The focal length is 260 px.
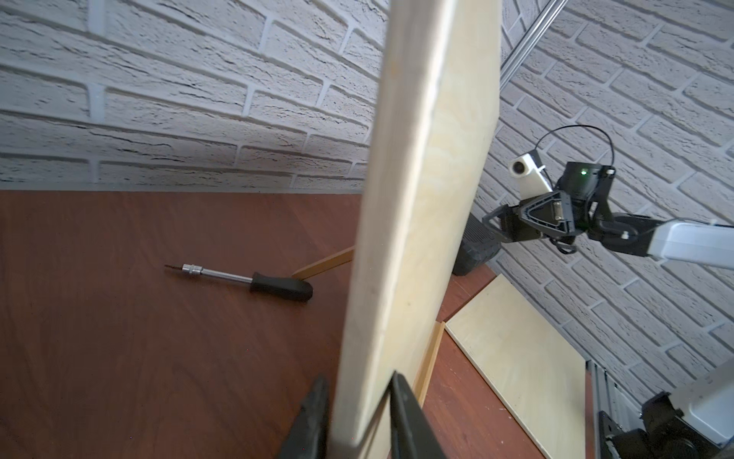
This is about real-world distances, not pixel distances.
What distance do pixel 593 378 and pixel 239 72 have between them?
39.93 inches

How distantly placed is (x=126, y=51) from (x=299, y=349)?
39.8 centimetres

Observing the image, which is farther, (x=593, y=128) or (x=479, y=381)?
(x=593, y=128)

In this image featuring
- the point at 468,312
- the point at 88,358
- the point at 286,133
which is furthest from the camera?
the point at 468,312

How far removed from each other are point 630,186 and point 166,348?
982 millimetres

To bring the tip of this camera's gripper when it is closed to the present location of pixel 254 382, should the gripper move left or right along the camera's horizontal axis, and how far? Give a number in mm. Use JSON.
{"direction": "left", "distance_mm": 114}

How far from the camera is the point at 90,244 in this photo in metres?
0.286

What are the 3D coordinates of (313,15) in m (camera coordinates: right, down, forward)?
(-0.076, -0.331, 0.409)

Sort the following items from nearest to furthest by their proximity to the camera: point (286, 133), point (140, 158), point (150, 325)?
point (150, 325)
point (140, 158)
point (286, 133)

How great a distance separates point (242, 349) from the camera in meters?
0.292

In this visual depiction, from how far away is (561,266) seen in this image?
2.458 ft

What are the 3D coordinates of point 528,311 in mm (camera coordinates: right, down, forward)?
(483, 201, 740)

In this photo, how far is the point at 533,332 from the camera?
0.665 m

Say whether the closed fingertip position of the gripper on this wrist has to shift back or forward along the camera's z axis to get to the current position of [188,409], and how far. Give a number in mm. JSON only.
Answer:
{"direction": "forward", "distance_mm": 139}

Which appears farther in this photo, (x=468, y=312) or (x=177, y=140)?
(x=468, y=312)

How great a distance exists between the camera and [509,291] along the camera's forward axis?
76.1 cm

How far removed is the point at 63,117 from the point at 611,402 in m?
1.139

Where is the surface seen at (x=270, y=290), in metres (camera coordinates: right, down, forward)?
(-0.124, 0.069, 0.351)

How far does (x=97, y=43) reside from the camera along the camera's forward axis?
291 millimetres

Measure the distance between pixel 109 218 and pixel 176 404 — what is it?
0.236 meters

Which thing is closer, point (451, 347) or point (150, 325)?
point (150, 325)

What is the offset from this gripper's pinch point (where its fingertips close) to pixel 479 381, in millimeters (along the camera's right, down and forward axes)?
(210, 189, 360)

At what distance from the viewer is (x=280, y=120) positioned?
487 mm

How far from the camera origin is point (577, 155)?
0.711 metres

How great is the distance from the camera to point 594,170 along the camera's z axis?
0.458m

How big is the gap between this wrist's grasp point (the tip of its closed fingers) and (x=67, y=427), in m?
0.257

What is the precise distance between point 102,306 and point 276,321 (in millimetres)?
171
